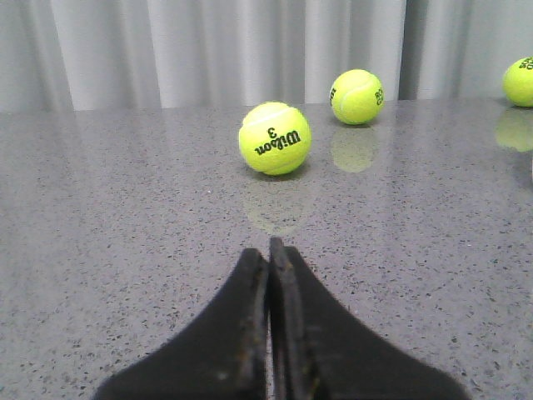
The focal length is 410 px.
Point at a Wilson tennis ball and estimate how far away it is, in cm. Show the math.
Pixel: (519, 74)
Edges: (518, 60), (518, 105)
Span in pixels = 105 - 60 = 45 px
Real span ≈ 5.9 cm
Depth = focal length · real span / span in pixels = 410 · 5.9 / 45 = 53.8 cm
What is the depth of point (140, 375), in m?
0.06
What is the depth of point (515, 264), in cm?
24.6
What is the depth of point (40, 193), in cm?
37.3
